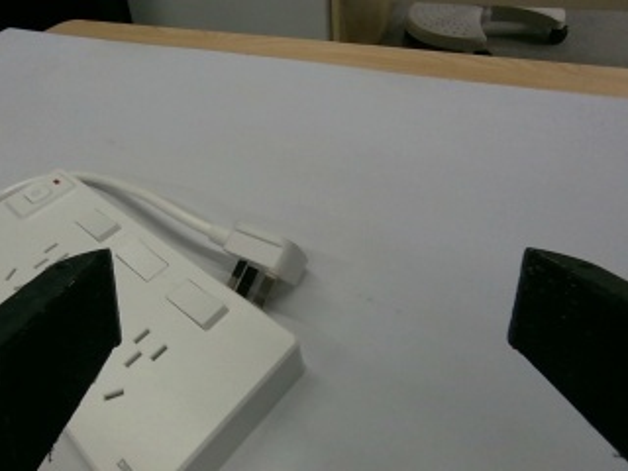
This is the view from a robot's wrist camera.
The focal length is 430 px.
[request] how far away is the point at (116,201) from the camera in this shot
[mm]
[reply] 282 mm.
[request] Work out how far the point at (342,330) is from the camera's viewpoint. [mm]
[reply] 205 mm.
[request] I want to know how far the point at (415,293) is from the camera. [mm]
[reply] 218 mm.
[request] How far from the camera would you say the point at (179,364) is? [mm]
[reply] 169 mm.
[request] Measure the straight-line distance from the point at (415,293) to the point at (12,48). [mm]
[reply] 592 mm.
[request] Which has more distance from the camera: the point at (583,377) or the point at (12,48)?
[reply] The point at (12,48).
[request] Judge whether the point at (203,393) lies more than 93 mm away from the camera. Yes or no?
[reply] Yes.
